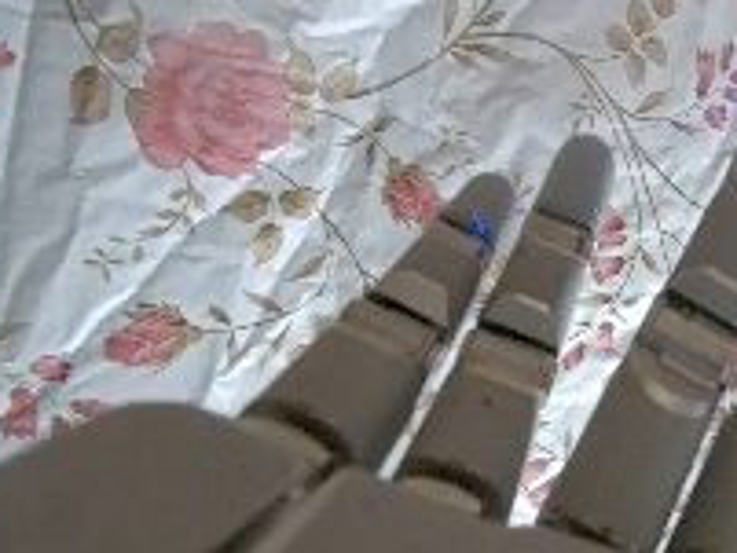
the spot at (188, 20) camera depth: 52 cm
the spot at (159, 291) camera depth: 54 cm
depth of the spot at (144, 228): 54 cm
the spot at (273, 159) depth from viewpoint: 54 cm
